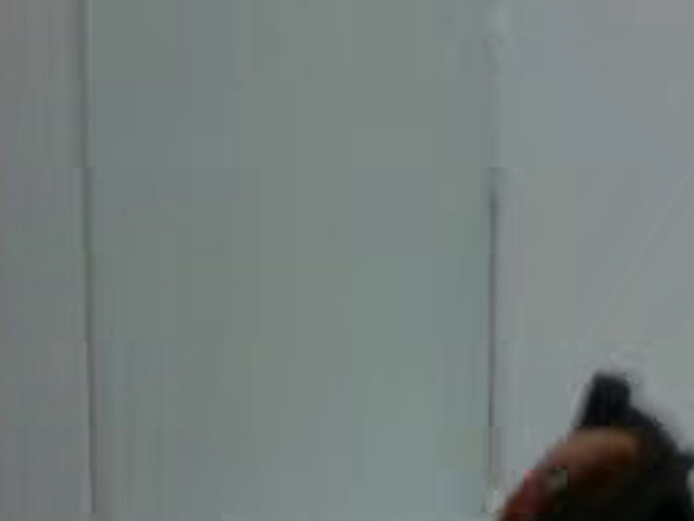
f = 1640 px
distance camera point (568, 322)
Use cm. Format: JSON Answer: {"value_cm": 98.5}
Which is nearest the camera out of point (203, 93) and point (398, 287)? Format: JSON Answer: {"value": "point (203, 93)"}
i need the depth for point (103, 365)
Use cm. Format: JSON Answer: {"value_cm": 66.7}
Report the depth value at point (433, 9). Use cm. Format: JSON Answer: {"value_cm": 89.2}
